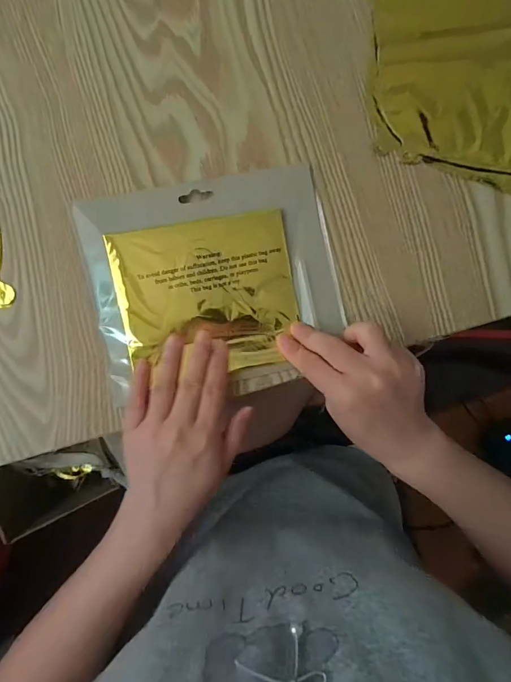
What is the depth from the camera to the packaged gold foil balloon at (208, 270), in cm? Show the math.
Edge pixels: (96, 313), (333, 262)
True size across the line of sight ≈ 19.6 cm
Apparent size = √((333 - 96)² + (313 - 262)²) = 242 px
Focal length ≈ 380 px
Depth = focal length · true size / apparent size = 380 · 19.6 / 242 = 30.8 cm
